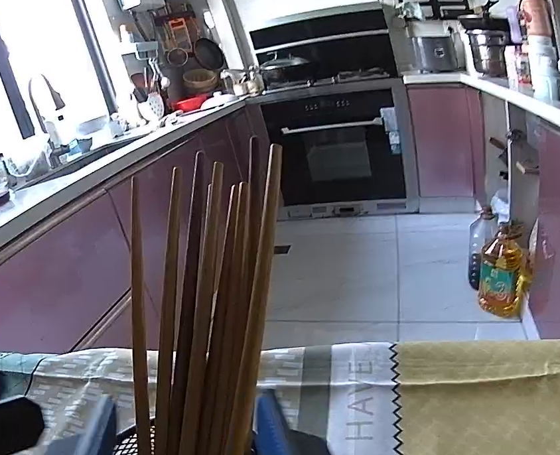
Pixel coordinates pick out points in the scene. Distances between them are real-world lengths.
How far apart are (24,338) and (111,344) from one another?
12.28 inches

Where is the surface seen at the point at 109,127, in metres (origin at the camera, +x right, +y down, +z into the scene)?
(-0.845, -0.548, 1.932)

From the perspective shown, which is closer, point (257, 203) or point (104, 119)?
point (257, 203)

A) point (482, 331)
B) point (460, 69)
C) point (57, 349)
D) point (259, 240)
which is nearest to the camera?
point (259, 240)

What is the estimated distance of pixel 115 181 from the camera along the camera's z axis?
114.2cm

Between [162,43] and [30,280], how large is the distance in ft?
7.091

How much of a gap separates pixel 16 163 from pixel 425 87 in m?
2.000

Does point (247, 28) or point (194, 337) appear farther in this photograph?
point (247, 28)

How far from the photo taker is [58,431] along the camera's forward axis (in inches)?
10.79

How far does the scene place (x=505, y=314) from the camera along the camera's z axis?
4.595 feet

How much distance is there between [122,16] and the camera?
2.137m

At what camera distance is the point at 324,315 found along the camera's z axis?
1622mm

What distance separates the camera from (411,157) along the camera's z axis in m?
2.228

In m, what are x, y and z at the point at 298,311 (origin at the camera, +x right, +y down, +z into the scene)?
(0.080, 0.346, 1.684)

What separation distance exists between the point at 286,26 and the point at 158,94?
37.55 inches

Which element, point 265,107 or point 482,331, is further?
point 265,107

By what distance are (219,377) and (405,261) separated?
1.846m

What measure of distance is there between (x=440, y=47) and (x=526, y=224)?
1197 mm

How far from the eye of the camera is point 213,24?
2617 mm

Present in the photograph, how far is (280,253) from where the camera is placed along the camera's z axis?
2194 mm

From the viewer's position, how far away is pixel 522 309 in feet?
4.456

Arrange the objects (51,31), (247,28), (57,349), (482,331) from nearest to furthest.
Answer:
1. (57,349)
2. (482,331)
3. (51,31)
4. (247,28)

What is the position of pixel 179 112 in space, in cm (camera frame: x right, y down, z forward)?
(-54.8, -68.1, 225.3)
